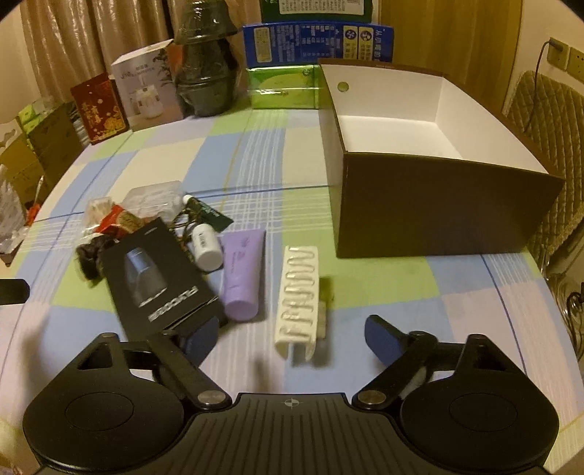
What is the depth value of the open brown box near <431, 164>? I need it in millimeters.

approximately 173 millimeters

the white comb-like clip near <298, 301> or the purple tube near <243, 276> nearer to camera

the white comb-like clip

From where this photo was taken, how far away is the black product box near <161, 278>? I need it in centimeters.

approximately 20.5 centimeters

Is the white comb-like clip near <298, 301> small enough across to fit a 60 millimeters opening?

yes

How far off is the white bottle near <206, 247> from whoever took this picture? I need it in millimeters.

approximately 248 millimeters

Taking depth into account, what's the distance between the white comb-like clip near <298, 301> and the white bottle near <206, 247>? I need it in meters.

approximately 0.110 meters

